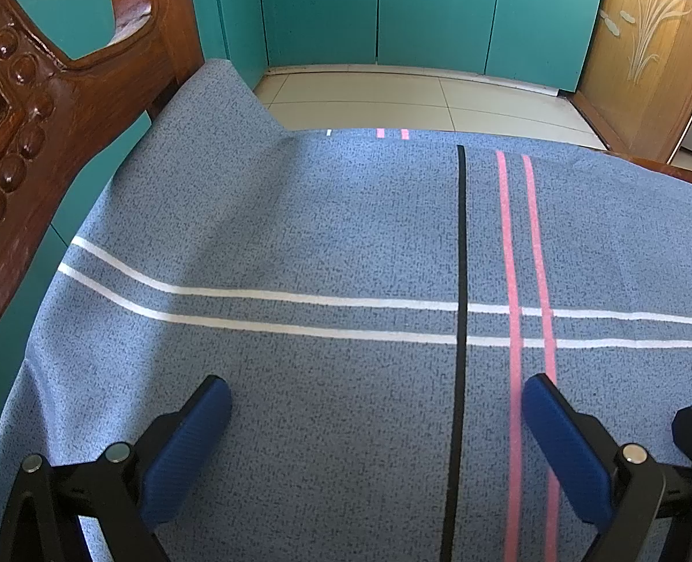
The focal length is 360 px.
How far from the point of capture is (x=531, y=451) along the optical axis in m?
0.10

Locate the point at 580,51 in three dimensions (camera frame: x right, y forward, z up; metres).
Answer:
(0.916, 0.960, 0.929)

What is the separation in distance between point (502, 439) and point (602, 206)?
0.437 feet

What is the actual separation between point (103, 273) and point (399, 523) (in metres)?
0.15

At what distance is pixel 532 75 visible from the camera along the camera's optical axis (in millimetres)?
1116

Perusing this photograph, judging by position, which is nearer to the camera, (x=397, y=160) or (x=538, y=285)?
(x=538, y=285)

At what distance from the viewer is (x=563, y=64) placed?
3.386 ft

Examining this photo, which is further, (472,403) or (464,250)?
(464,250)

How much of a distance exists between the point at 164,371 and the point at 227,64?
0.15 meters

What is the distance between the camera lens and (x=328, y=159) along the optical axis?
0.18 m

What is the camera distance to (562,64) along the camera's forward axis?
1036mm

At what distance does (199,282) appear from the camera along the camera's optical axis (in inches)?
5.67

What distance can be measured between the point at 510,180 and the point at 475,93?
124.4cm

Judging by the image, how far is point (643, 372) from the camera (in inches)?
4.05

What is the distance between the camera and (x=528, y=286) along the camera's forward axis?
13.1 centimetres

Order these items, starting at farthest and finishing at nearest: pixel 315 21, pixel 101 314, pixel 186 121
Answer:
pixel 315 21
pixel 186 121
pixel 101 314

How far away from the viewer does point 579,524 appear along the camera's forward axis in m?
0.08

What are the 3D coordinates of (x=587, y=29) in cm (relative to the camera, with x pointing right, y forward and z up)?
(91.4, 87.0, 99.1)

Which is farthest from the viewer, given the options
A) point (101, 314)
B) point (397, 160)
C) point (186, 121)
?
point (397, 160)

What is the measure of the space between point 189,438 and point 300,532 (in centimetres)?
4.4

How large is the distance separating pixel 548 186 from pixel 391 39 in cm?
126.4

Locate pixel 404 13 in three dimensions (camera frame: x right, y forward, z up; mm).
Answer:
(187, 992, 959)
